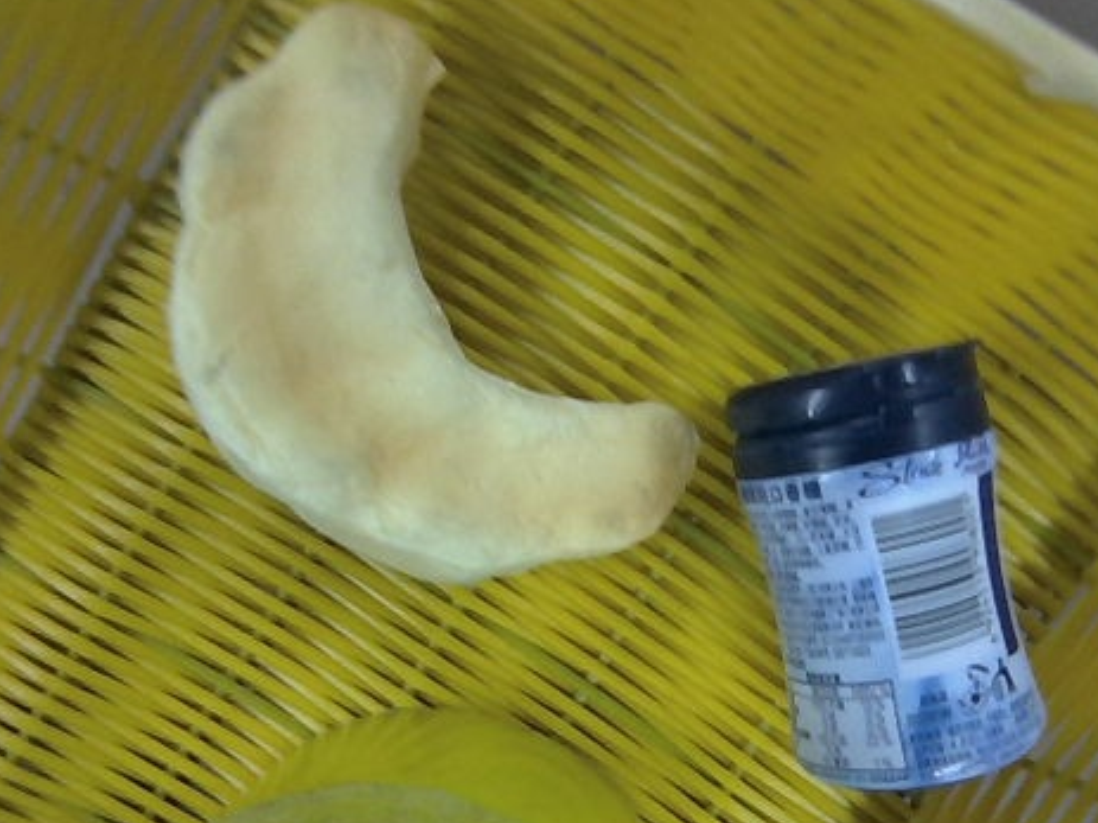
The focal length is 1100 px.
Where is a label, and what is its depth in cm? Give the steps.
Pixel: (911, 684)
Endpoints: (866, 464), (927, 783)
Apparent span = √((927 - 866)² + (783 - 464)²) = 325 px
Real span ≈ 5.9 cm
Distance = focal length · real span / apparent span = 1100 · 5.9 / 325 = 20.0 cm
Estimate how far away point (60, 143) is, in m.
0.216
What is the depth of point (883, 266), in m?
0.234
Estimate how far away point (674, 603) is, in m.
0.246
